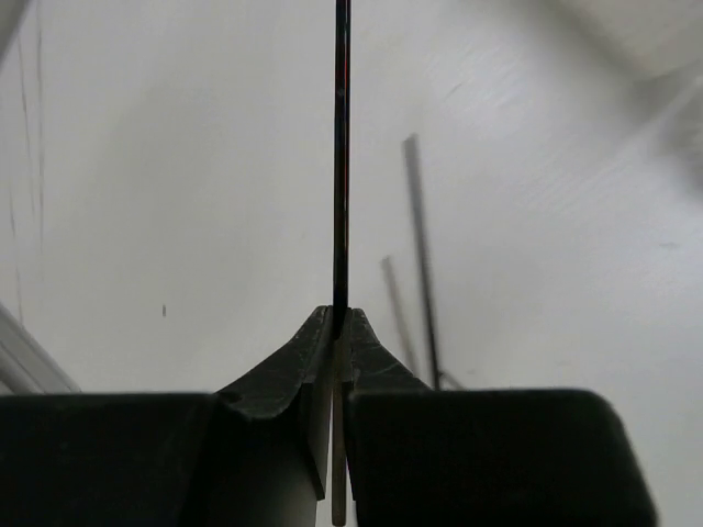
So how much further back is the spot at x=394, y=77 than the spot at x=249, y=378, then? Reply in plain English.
Subtracting the depth of the spot at x=249, y=378 from that of the spot at x=394, y=77 gives 17.7 centimeters.
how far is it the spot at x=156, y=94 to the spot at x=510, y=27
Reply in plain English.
The 3D distance between the spot at x=156, y=94 and the spot at x=510, y=27 comes to 24.2 centimeters.
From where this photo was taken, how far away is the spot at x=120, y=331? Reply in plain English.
The camera sees the spot at x=120, y=331 at a depth of 36.9 centimeters.
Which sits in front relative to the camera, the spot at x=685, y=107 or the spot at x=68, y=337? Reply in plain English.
Between the spot at x=685, y=107 and the spot at x=68, y=337, the one that comes first in depth is the spot at x=685, y=107.
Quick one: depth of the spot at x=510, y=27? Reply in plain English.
Seen from the camera, the spot at x=510, y=27 lies at a depth of 24.0 centimeters.
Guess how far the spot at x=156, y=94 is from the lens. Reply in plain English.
The spot at x=156, y=94 has a depth from the camera of 30.9 centimeters.
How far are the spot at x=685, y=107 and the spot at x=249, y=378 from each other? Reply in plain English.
Straight-line distance, the spot at x=685, y=107 to the spot at x=249, y=378: 26.2 centimeters.
